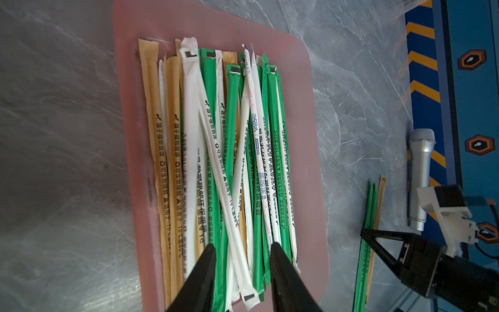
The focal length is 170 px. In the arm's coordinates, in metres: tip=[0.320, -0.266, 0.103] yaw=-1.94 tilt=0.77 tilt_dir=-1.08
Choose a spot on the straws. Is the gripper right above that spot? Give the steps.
Straws: pixel (229, 148)
Going straight down, the gripper lands at: (201, 219)
Gap right in the picture ≈ 0.026 m
Gap up in the picture ≈ 0.061 m
Picture right, in the arm's axes = (cos(yaw), sin(yaw)) = (cos(-1.94), sin(-1.94)) = (-0.361, -0.933)
Picture up, in the arm's axes = (-sin(yaw), cos(yaw)) = (0.933, -0.361)
Move = gap right * picture right + gap up * picture up = 0.026 * (-0.361, -0.933) + 0.061 * (0.933, -0.361) = (0.048, -0.046) m
Goal = tip + move = (0.320, -0.266) + (0.048, -0.046) = (0.368, -0.312) m
Length of the move = sqrt(0.048^2 + (-0.046)^2) = 0.066 m
Lined up (within 0.02 m)? 0.066 >= 0.02, so no
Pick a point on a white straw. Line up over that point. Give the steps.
White straw: pixel (224, 189)
Going straight down, the gripper lands at: (201, 219)
Gap right in the picture ≈ 0.017 m
Gap up in the picture ≈ 0.025 m
Picture right, in the arm's axes = (cos(yaw), sin(yaw)) = (cos(-1.94), sin(-1.94)) = (-0.361, -0.933)
Picture up, in the arm's axes = (-sin(yaw), cos(yaw)) = (0.933, -0.361)
Move = gap right * picture right + gap up * picture up = 0.017 * (-0.361, -0.933) + 0.025 * (0.933, -0.361) = (0.017, -0.025) m
Goal = tip + move = (0.320, -0.266) + (0.017, -0.025) = (0.337, -0.291) m
Length of the move = sqrt(0.017^2 + (-0.025)^2) = 0.030 m
Lined up already (within 0.02 m)? 0.030 >= 0.02, so no
